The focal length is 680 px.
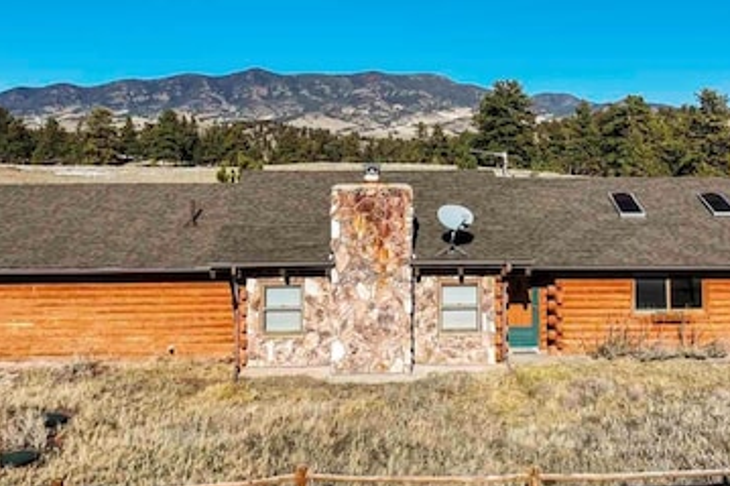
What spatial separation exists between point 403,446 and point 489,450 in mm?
1544

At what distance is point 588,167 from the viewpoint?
66.3 m

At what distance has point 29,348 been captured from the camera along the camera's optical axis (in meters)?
19.1

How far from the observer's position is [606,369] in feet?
58.1

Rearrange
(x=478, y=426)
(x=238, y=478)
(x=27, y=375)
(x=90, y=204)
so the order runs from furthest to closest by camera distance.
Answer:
(x=90, y=204), (x=27, y=375), (x=478, y=426), (x=238, y=478)

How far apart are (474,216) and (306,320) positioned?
5.99m

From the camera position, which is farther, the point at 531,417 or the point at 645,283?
the point at 645,283

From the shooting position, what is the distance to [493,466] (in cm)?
1195

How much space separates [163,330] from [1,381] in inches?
156

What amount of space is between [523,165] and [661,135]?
1395 cm

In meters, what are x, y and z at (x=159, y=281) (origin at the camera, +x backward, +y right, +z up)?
(-19.13, -5.62, -1.01)

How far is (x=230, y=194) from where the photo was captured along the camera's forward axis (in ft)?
75.3

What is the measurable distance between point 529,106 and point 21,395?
63.0 meters

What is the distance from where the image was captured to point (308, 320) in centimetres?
1826

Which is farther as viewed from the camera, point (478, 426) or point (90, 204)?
point (90, 204)

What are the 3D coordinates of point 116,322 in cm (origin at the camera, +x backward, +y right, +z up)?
(-1918, -675, -210)

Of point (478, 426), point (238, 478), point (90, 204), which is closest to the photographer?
point (238, 478)

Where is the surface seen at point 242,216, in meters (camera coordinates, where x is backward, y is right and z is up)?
(-20.38, -3.60, 0.82)

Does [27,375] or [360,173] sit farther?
[360,173]

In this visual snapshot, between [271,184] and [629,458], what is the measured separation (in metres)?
14.4

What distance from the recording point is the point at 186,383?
1715 centimetres

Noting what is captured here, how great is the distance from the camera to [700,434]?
519 inches

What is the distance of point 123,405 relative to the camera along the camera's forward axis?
1546cm
